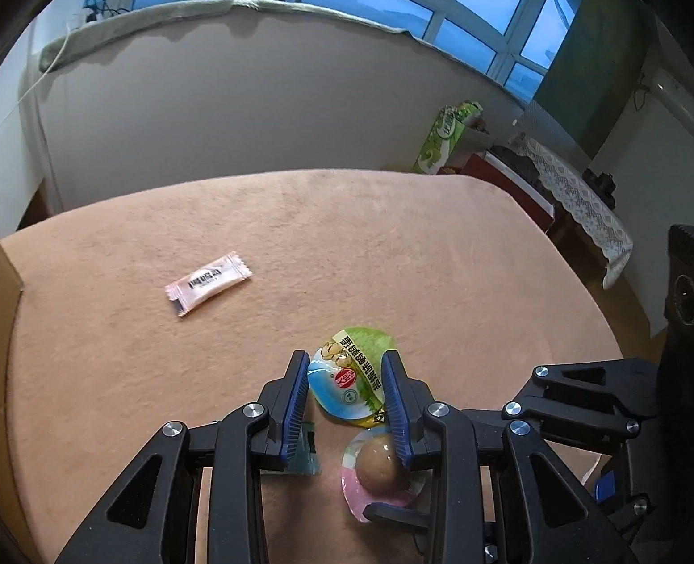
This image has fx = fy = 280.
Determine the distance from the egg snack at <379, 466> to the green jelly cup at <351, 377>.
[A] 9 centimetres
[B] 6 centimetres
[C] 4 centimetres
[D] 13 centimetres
[C] 4 centimetres
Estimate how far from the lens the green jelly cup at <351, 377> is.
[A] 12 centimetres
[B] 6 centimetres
[A] 12 centimetres
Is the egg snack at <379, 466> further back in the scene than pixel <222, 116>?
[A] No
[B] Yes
[A] No
